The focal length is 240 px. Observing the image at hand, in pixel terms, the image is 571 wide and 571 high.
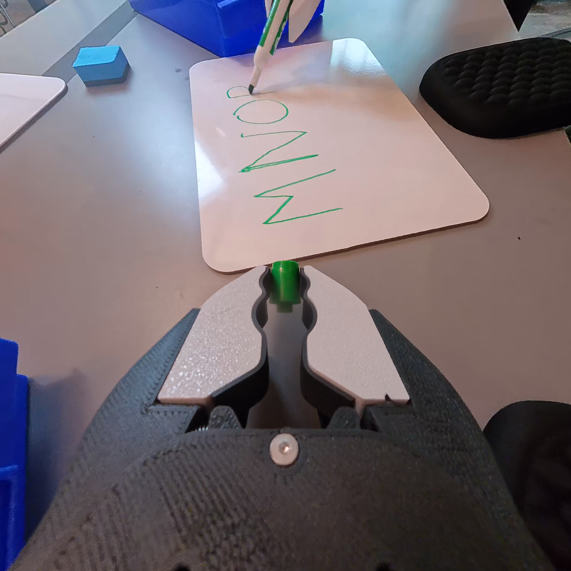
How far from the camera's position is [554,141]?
221mm

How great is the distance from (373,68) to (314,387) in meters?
0.375

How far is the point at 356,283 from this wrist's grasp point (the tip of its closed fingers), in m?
0.056

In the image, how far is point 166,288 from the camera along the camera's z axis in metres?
0.172

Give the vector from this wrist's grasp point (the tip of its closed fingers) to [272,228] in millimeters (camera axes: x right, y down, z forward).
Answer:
(-10, -36, 46)

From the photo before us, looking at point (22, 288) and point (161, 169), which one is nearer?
point (22, 288)

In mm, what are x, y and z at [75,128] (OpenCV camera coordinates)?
(-231, -173, 263)

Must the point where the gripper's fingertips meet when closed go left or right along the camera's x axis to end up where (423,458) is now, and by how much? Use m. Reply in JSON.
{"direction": "right", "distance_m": 0.029}

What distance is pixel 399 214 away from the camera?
191 millimetres

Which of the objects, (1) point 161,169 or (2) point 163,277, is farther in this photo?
(1) point 161,169

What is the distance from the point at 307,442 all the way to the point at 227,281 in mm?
136

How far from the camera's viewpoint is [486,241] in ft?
0.584

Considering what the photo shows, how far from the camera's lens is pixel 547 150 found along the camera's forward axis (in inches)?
8.50

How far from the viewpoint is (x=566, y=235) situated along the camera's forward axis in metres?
0.177

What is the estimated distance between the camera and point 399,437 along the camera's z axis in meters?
0.056

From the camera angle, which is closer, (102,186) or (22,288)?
(22,288)

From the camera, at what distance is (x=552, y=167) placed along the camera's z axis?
0.207 m

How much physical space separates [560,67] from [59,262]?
492 mm

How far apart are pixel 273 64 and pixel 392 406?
394 millimetres

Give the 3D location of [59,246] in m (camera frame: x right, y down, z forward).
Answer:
(-0.182, -0.031, 0.193)

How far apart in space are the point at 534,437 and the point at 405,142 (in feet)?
0.777

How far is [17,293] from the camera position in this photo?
0.176 metres

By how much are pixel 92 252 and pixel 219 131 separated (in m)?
0.167

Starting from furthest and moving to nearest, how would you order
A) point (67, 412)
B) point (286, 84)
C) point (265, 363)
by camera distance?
point (286, 84) → point (67, 412) → point (265, 363)

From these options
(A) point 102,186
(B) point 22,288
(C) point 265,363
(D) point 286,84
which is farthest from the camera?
(D) point 286,84

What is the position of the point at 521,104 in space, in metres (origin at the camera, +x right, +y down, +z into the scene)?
(0.210, -0.161, 0.214)

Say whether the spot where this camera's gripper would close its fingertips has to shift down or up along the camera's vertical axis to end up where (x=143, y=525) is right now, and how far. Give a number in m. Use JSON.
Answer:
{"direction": "down", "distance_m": 0.049}
